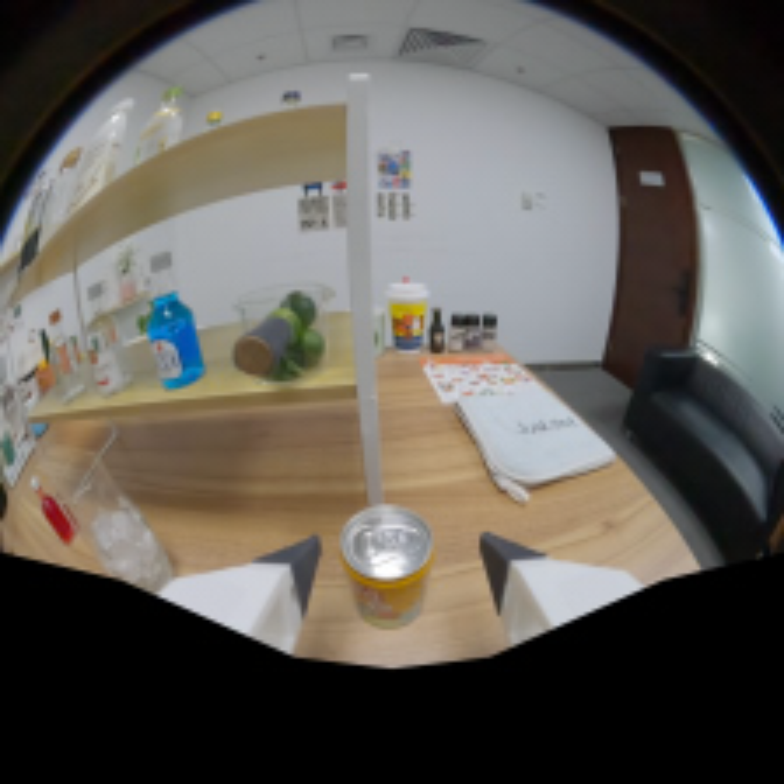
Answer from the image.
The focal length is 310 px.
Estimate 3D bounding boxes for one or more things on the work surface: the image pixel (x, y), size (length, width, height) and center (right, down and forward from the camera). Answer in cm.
1. yellow metal can: [386, 551], [5.2, 4.9, 9.6], [-0.2, 12.6, 17.5] cm

